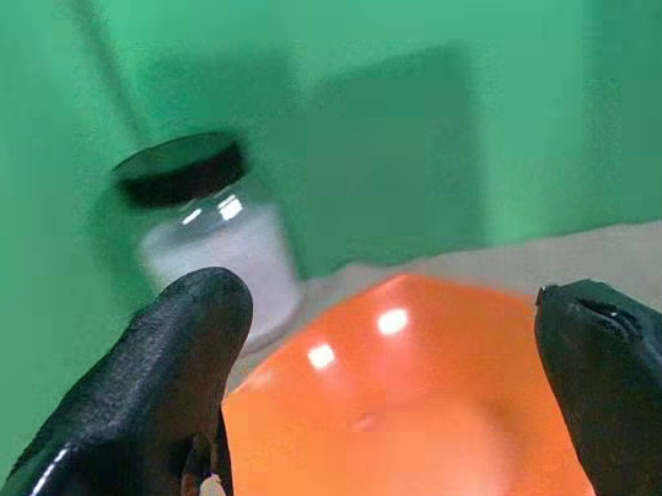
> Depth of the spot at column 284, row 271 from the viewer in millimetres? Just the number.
399
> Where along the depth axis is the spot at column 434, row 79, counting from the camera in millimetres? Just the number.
374
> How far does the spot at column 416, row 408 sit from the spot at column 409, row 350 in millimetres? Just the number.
36
